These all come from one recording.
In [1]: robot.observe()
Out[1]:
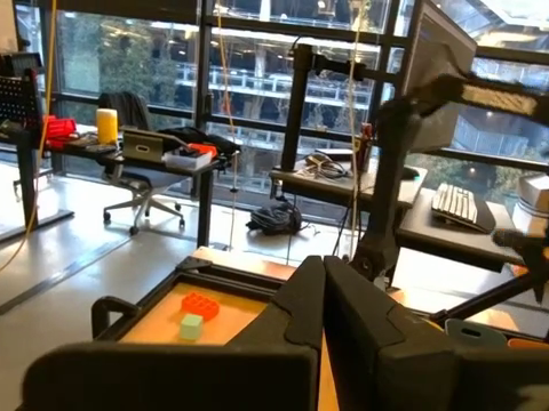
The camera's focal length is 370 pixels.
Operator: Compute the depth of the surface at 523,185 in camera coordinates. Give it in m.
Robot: About 3.13 m from the camera.
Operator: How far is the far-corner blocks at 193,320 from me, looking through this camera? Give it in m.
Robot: Depth: 0.63 m.
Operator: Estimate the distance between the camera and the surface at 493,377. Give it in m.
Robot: Somewhere near 0.03 m.
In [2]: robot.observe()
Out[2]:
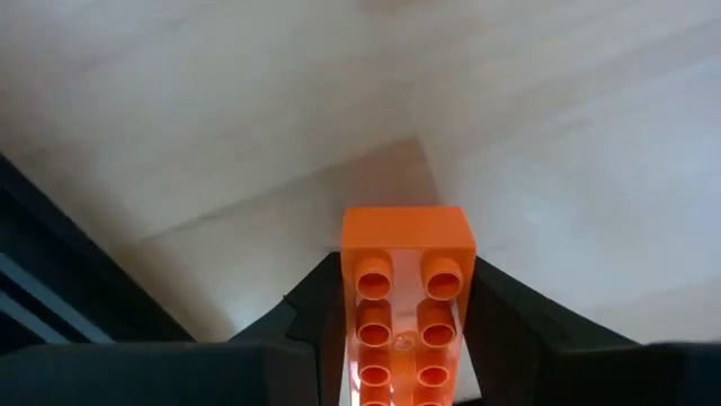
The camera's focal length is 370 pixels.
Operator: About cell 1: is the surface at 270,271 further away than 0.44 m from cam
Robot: yes
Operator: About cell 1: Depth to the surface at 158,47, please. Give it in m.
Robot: 3.65 m from the camera.
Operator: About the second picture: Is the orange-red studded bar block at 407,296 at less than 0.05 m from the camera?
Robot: no
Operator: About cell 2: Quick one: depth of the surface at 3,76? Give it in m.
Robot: It's about 0.08 m away.
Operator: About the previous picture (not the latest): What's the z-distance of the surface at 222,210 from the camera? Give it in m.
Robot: 3.54 m.
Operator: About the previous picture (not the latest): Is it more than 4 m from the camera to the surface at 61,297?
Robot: no
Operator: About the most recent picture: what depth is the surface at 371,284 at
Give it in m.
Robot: The camera is 0.09 m from the surface at 371,284.
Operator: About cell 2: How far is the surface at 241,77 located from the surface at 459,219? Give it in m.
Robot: My estimate is 0.07 m.
